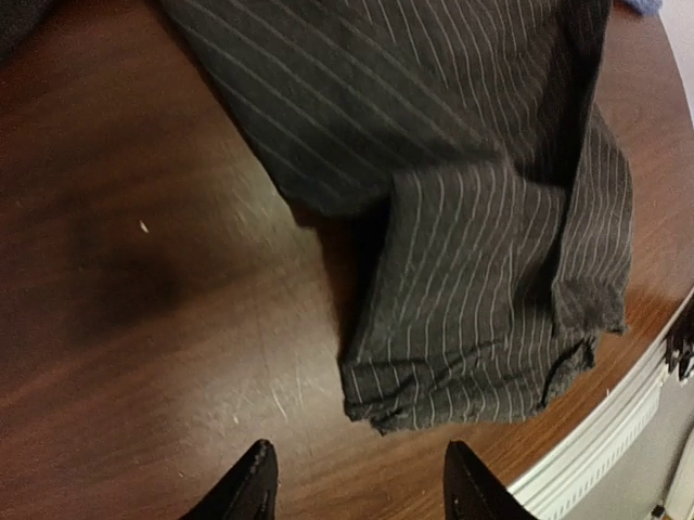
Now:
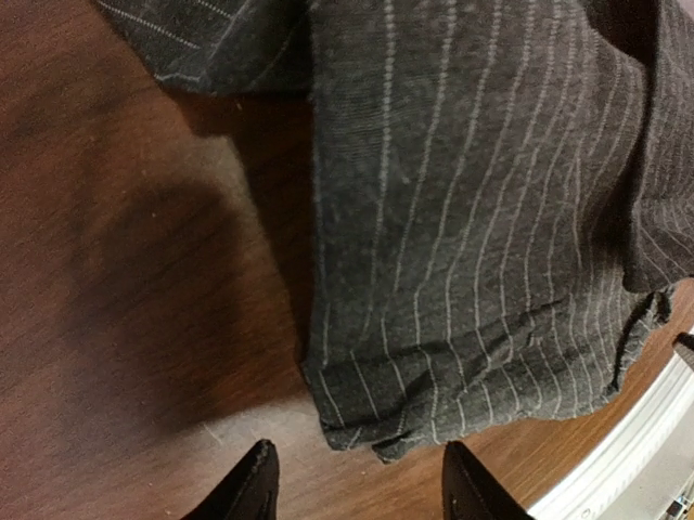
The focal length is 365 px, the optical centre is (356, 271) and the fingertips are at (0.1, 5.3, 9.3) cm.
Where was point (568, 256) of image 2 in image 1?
[504, 312]
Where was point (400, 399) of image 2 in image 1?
[396, 388]
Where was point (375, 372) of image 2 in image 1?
[383, 371]
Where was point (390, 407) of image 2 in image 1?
[390, 393]
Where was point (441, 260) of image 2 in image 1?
[425, 309]
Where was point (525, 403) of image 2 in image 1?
[473, 404]
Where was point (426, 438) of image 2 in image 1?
[409, 419]
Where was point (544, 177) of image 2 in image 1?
[487, 264]
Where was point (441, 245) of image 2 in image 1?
[426, 300]
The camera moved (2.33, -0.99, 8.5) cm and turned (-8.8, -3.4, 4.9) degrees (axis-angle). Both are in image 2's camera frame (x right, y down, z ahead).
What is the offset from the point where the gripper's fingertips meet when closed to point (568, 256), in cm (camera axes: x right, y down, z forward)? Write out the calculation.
In image 1: (504, 312)
Lens distortion: too large to triangulate
Depth ~ 13.3 cm
Right of the camera ~ 8.7 cm
Down from the camera ~ -0.6 cm
From the fingertips = (right, down, depth) - fingertips = (8.7, -0.6, 13.3) - (0.1, 5.3, 9.3) = (8.6, -5.9, 4.0) cm
Between the fingers? no
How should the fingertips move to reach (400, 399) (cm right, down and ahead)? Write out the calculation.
In image 1: (396, 388)
Lens distortion: small
With the camera's turn undone = (396, 388) rotated by (8.8, 3.4, -4.9) degrees = (424, 325)
Parallax in y = 325 - 399 = -74 px
Pixels from centre = 325 - 271 = 54 px
Depth = (focal length * move down - pixels from centre * move ahead) / parallax = (365 * (-0.99) - 54 * 8.5) / (-74) = (-361.35 - 459) / (-74) = -820.35 / (-74) = 11.1 cm
Right of the camera ~ 1.4 cm
Down from the camera ~ 4.1 cm
From the fingertips = (right, down, depth) - fingertips = (1.4, 4.1, 11.1) - (0.1, 5.3, 9.3) = (1.3, -1.2, 1.8) cm
Between the fingers? no
